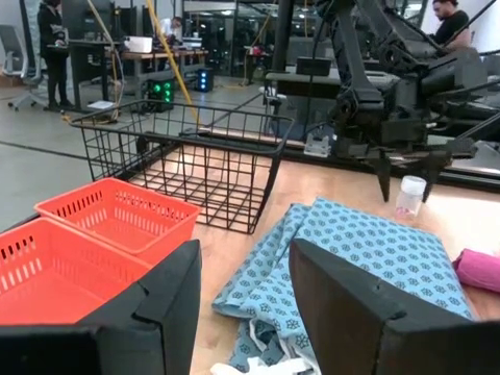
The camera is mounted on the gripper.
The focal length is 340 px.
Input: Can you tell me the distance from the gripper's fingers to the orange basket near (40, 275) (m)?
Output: I estimate 0.326 m.
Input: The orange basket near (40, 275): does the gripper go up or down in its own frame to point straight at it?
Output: Go down.
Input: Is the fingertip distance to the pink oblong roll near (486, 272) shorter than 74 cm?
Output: Yes.
